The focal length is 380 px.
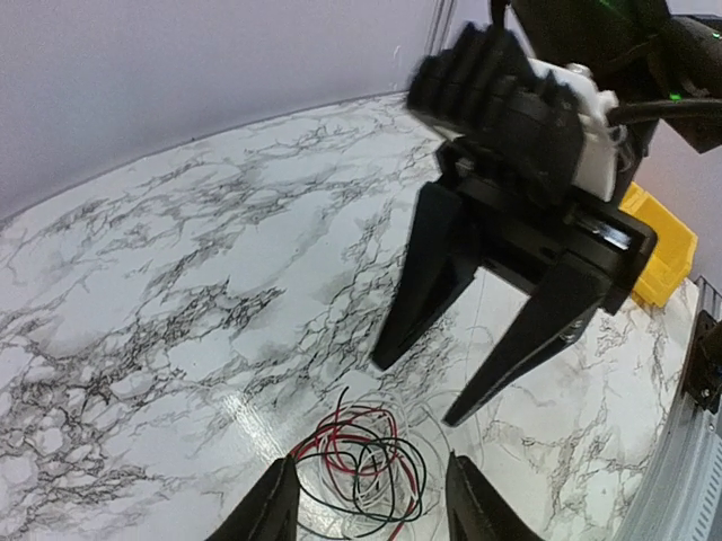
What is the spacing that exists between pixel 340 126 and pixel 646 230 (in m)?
0.552

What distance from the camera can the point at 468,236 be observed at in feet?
0.534

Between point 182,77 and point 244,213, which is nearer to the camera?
point 244,213

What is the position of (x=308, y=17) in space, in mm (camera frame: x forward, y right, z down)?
(520, -98, -427)

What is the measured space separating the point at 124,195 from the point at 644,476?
67.1cm

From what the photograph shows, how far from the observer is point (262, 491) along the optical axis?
7.3 centimetres

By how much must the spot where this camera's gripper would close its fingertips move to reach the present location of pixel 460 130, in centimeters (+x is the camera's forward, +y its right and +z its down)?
(-1.7, 1.9, -8.5)

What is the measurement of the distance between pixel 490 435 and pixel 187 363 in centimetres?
26.1

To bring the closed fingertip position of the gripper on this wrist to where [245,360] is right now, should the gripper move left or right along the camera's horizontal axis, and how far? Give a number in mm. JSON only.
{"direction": "left", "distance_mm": 104}

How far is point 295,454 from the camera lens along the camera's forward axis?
0.259 m

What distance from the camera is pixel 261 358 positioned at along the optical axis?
0.307 m

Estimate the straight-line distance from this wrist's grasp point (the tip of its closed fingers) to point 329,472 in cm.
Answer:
18.7

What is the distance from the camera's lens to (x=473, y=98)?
2.71 inches

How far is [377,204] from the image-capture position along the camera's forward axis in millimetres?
468

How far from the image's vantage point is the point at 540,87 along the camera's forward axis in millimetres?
69

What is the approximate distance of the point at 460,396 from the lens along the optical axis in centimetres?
13.8

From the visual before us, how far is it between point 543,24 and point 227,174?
0.428 m

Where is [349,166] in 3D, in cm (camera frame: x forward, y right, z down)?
(51.7, -2.7, -15.6)

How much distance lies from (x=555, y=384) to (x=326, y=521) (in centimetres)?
24.5

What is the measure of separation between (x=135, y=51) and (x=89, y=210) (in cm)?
21.9

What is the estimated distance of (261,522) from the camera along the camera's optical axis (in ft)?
0.204

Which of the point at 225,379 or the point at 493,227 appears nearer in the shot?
the point at 493,227

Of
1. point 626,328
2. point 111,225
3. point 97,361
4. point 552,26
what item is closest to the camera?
point 552,26

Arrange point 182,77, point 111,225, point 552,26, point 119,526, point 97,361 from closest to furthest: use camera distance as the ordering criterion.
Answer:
point 552,26, point 119,526, point 97,361, point 111,225, point 182,77

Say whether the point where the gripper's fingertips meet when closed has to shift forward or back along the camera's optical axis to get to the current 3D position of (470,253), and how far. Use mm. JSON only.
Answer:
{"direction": "forward", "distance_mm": 79}

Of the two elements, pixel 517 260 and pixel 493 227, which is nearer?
pixel 493 227

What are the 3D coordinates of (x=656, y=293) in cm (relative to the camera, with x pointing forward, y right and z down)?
(40.3, 37.8, 2.0)
